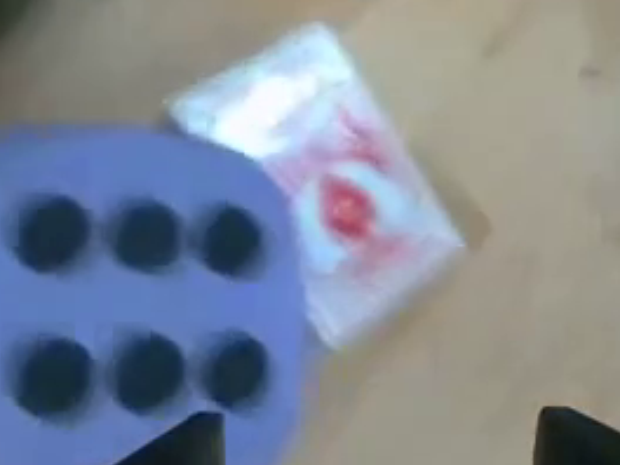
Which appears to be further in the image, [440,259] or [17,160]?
[440,259]

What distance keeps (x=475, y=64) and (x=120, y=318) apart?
21.2 cm

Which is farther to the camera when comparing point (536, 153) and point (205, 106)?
point (536, 153)

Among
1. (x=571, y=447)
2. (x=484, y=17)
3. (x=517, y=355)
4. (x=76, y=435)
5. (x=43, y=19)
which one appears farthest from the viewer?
(x=484, y=17)

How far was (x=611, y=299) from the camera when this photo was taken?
321 mm

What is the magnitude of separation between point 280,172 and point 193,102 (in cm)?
3.7

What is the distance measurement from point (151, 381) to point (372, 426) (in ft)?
0.41

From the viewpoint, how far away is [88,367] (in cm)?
15.3

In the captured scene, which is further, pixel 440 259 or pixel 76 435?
pixel 440 259

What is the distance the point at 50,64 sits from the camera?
247 mm

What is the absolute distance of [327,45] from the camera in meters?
0.27

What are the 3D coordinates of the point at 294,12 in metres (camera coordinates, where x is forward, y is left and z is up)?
(0.290, 0.006, 0.081)

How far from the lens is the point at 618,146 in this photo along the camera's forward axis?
13.50 inches

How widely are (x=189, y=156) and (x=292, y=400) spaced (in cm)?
6.0

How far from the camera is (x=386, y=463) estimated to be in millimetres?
261

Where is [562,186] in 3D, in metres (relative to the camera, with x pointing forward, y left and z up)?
(0.324, -0.106, 0.019)

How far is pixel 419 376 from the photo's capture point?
0.901ft

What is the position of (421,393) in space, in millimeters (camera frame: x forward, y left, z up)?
(273, -40, -59)

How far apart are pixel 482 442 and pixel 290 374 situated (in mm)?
135

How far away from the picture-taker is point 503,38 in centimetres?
33.0

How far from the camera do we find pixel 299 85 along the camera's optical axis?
10.41 inches

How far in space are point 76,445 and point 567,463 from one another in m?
0.10

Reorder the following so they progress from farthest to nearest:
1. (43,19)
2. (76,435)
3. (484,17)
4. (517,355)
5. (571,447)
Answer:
1. (484,17)
2. (517,355)
3. (43,19)
4. (76,435)
5. (571,447)
